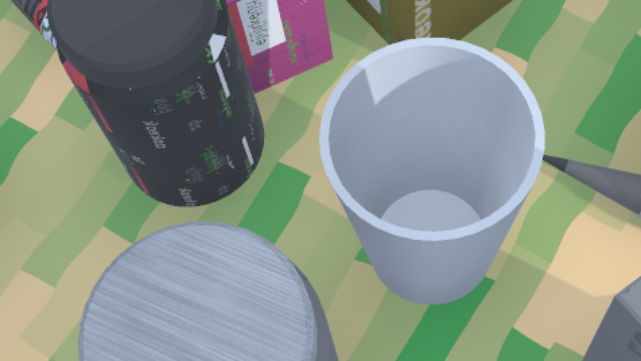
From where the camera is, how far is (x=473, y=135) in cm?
40.7

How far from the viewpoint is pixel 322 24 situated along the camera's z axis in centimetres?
45.8

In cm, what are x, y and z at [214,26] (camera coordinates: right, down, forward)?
(-3.5, -5.1, 37.3)

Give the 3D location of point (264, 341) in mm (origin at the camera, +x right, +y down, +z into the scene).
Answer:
(-16, 45, 315)

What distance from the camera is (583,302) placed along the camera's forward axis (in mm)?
436

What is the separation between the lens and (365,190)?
0.421m

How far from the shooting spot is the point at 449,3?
1.471 feet

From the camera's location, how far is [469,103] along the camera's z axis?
1.284ft

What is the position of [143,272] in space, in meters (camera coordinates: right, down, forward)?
(-0.051, 0.027, 0.326)

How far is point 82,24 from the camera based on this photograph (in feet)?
1.193

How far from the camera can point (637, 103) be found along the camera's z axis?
0.466m

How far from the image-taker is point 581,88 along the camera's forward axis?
471 millimetres
